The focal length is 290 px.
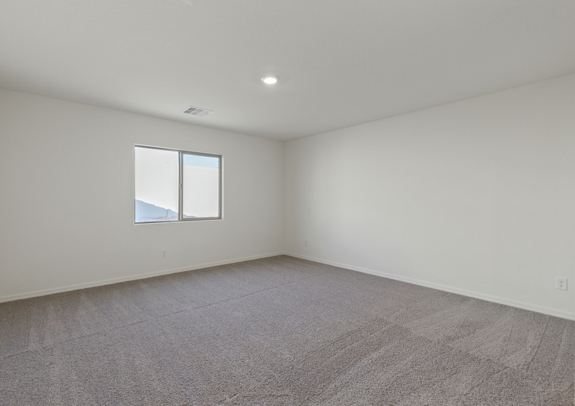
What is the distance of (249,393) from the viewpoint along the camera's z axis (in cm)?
180

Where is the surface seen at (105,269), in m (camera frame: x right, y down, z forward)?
(-2.58, 0.95, 4.09)

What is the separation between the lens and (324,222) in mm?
5523

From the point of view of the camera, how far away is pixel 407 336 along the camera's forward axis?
2.57m

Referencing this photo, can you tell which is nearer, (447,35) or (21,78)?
(447,35)

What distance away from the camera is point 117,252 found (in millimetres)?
4191

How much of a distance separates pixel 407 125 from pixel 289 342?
11.4 feet

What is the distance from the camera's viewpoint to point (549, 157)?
3.08 meters

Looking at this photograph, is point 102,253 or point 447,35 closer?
point 447,35

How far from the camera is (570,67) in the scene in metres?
2.84

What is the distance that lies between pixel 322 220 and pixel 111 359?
4022 mm

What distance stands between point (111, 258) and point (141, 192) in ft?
3.50

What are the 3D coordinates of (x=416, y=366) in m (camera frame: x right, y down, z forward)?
(0.94, 1.20, 2.10)

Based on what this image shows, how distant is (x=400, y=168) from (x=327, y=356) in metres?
3.09

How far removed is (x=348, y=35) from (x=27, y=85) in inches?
141

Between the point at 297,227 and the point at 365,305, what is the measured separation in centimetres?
290

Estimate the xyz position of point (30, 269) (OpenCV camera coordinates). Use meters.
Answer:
(-3.17, 0.82, 3.54)

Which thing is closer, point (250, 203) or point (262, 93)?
point (262, 93)

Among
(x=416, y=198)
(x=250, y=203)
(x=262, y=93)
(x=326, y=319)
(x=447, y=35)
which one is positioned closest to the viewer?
(x=447, y=35)

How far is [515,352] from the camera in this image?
229 centimetres

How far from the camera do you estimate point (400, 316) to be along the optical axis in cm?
300

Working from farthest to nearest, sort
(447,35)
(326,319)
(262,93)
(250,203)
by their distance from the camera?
(250,203), (262,93), (326,319), (447,35)

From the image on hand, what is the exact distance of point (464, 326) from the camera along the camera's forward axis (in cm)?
276
